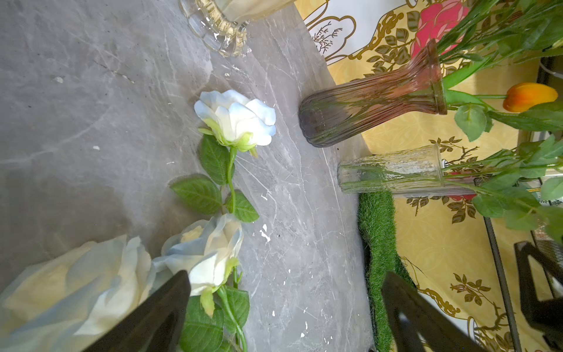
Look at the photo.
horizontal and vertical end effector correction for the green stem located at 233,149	6 centimeters left, 1 centimeter up
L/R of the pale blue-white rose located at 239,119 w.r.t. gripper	Left
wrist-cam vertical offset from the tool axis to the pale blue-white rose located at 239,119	4 centimeters up
